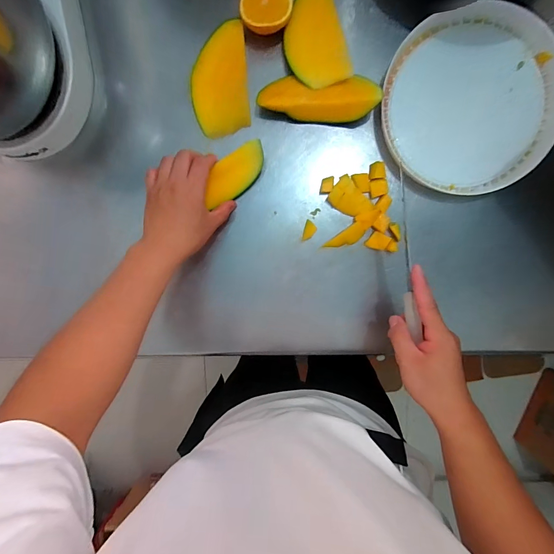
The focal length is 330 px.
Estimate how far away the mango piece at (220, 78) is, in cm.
40.1
